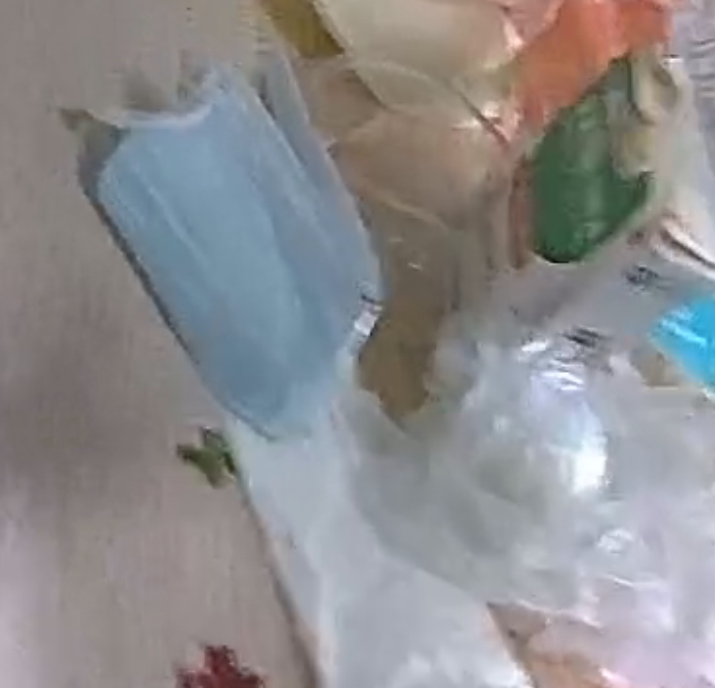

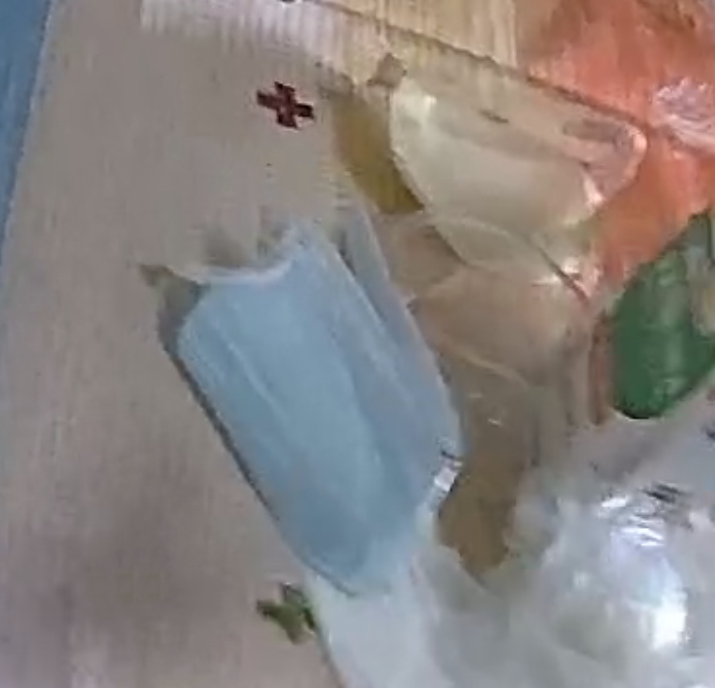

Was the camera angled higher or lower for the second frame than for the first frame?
higher
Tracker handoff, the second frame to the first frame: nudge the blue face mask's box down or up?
up
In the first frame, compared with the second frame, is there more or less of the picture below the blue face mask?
more
